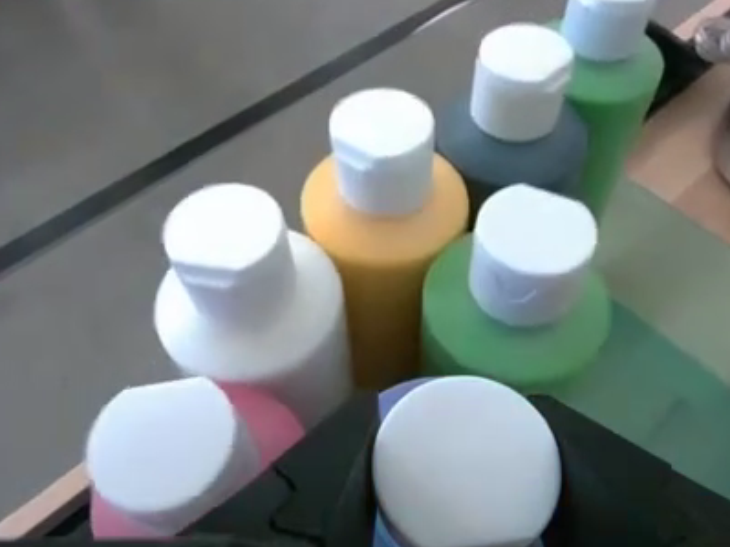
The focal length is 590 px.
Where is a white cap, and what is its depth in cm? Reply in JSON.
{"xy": [379, 119], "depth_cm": 15.4}
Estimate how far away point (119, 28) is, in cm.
192.4
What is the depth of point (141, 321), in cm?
133.2
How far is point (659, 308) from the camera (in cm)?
30.7
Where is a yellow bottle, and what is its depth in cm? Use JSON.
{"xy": [383, 198], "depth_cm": 16.0}
